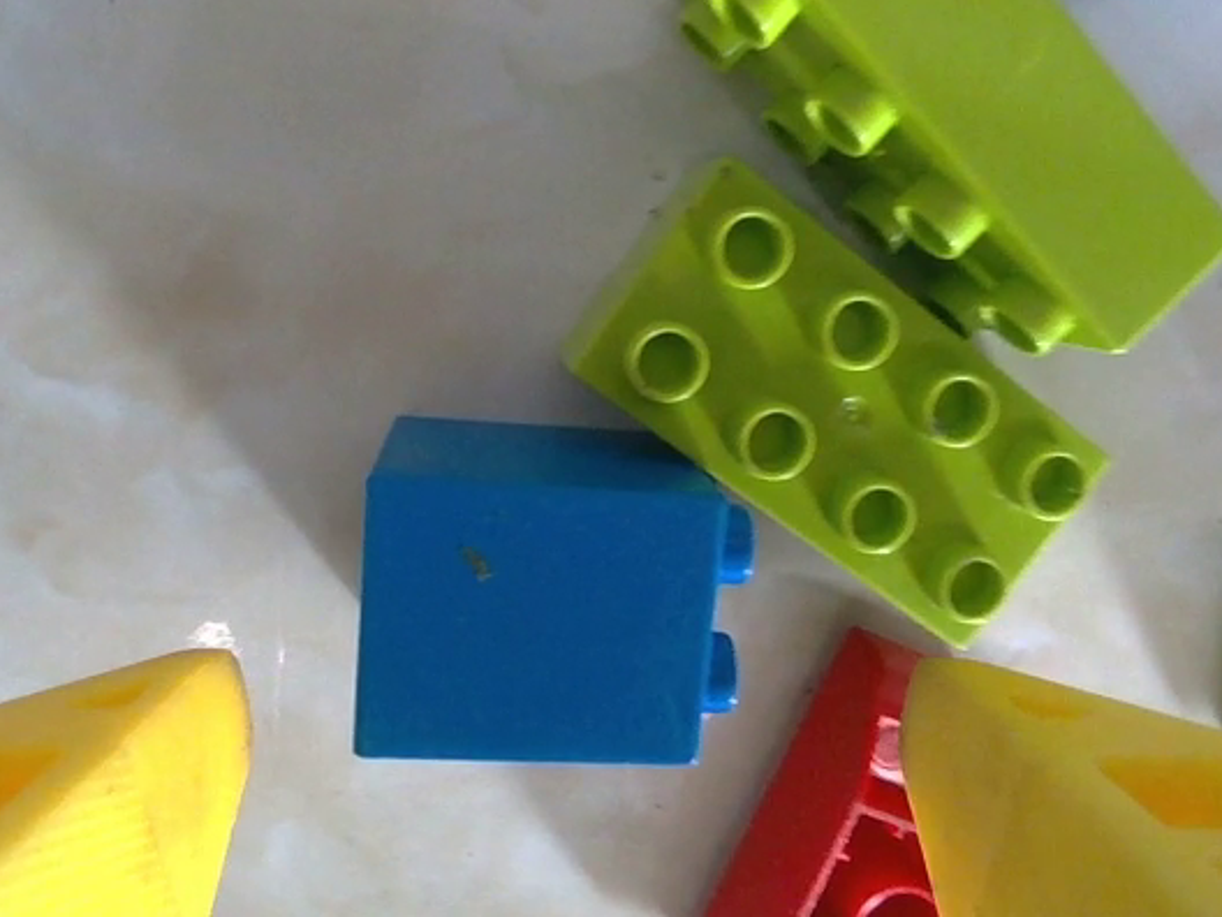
[request] A graduated filter darkens the photo progressively toward its top edge. Which of the red brick seen at (827, 813) or the blue brick seen at (538, 593) gets darkened more?
[reply] The blue brick.
[request] If a vertical line is drawn on the image halfway between the red brick seen at (827, 813) and the blue brick seen at (538, 593), is the red brick seen at (827, 813) to its left or right?
[reply] Right.
[request] If the arm was aimed at the red brick seen at (827, 813) but stopped at the blue brick seen at (538, 593), on which side of its target did it miss, right or left?
[reply] Left.
[request] Treating the image as a 2D array with row 0 at the bottom, is the blue brick seen at (538, 593) in a lower-numbered row than the red brick seen at (827, 813)?
[reply] No.
